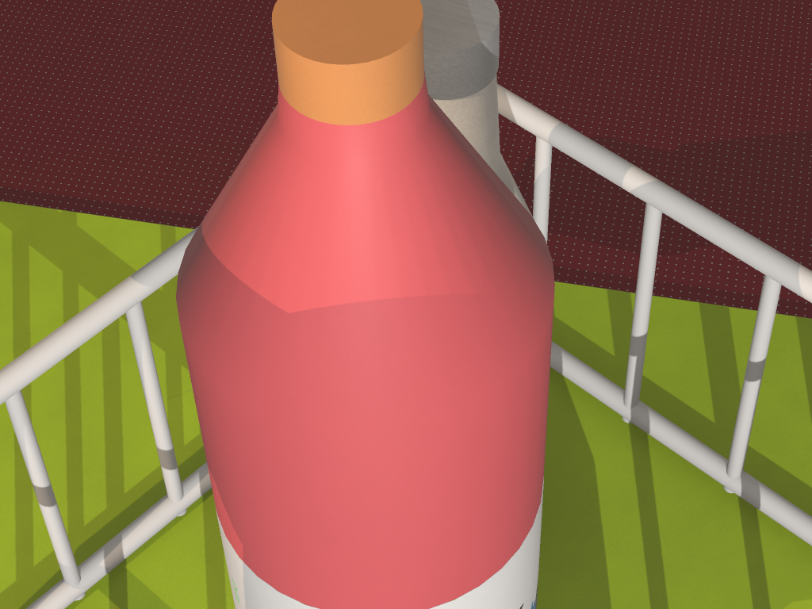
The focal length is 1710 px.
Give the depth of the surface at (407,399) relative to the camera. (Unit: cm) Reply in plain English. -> About 36.8 centimetres.
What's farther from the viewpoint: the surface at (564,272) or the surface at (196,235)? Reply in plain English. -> the surface at (564,272)
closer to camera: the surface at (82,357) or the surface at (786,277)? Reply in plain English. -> The surface at (786,277), by the look of it.
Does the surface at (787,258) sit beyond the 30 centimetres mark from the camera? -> yep
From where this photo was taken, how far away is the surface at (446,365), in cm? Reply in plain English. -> That's 36.8 centimetres.
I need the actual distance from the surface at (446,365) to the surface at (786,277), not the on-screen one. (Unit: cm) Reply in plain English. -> Roughly 20.5 centimetres in a straight line.
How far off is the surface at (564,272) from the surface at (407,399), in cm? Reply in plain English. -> 126.5 centimetres
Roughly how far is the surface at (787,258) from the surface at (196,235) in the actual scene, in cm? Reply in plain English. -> roughly 22.1 centimetres
